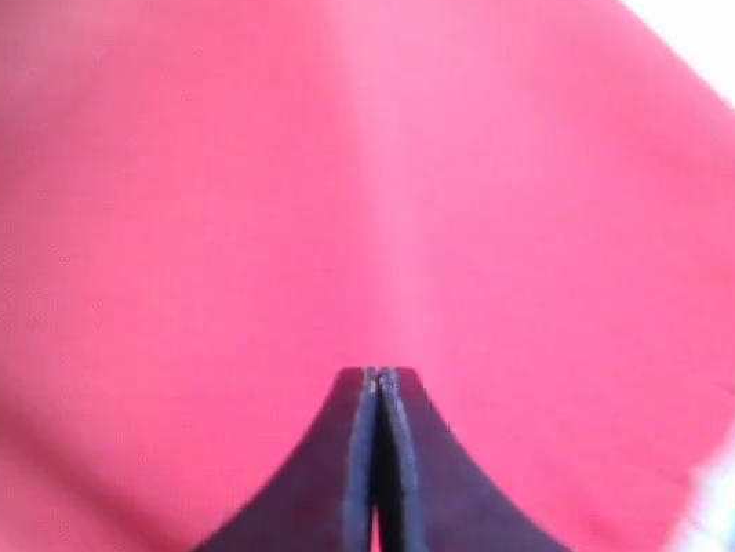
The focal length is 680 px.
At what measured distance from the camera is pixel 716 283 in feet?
0.801

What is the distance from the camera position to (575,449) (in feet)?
0.738

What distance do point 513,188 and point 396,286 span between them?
53mm

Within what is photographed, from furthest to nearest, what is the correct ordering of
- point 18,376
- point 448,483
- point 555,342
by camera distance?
point 555,342
point 18,376
point 448,483

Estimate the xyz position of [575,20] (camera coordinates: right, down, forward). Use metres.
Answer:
(0.074, -0.091, 0.237)

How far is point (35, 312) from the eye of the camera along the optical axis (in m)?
0.185

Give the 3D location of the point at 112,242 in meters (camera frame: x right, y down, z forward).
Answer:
(-0.071, -0.010, 0.191)

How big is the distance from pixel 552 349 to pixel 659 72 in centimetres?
11.1

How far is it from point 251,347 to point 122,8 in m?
0.105

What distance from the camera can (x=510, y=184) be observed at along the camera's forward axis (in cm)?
22.5

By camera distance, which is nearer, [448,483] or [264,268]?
[448,483]

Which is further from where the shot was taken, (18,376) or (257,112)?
(257,112)

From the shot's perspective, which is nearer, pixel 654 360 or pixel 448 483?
pixel 448 483

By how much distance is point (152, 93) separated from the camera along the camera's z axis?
19.7cm

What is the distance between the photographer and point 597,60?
23.8 centimetres

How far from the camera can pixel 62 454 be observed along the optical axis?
0.185m

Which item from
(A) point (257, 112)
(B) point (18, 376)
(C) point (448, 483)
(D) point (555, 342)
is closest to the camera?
(C) point (448, 483)

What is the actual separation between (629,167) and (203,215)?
0.148 meters

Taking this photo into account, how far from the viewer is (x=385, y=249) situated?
8.33 inches

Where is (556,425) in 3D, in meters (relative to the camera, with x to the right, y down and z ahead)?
(0.061, 0.048, 0.224)

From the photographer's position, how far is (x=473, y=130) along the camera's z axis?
223 mm

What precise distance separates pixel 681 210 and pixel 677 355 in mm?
51

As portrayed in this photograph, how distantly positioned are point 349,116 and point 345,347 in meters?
0.072
